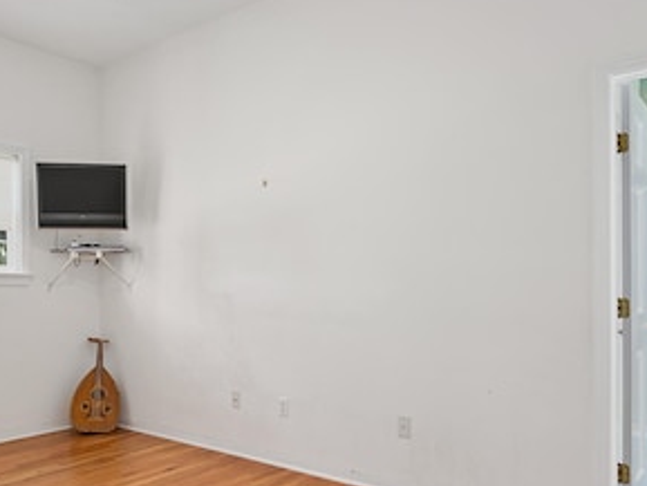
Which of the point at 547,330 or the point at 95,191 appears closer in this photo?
the point at 547,330

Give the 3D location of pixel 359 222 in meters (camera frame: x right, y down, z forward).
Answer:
(0.17, -0.10, 3.44)

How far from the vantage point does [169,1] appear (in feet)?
12.5

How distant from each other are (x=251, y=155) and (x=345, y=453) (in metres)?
1.98

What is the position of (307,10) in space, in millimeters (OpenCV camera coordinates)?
(-135, -1411, 3709)

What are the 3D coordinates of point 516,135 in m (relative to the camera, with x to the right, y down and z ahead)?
(0.88, -0.50, 3.01)

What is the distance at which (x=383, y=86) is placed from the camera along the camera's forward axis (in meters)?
3.41

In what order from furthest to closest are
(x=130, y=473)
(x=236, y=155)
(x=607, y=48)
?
(x=236, y=155) → (x=130, y=473) → (x=607, y=48)

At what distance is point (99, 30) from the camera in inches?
164

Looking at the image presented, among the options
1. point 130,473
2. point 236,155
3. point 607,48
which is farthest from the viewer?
point 236,155

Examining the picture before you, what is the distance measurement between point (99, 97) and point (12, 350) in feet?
7.32

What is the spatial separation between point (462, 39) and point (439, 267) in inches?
45.9

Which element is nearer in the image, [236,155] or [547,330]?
[547,330]

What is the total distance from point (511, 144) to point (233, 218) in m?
1.82

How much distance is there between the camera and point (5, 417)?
12.8ft

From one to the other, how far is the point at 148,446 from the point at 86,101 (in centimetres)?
284

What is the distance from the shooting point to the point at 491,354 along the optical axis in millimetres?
2997

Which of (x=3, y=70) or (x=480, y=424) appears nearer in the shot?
(x=480, y=424)

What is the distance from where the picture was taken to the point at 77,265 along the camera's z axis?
4504 mm

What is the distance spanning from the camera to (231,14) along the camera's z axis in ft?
13.3

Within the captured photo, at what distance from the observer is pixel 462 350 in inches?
121

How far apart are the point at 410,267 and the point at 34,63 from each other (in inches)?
129

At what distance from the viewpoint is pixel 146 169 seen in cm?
451
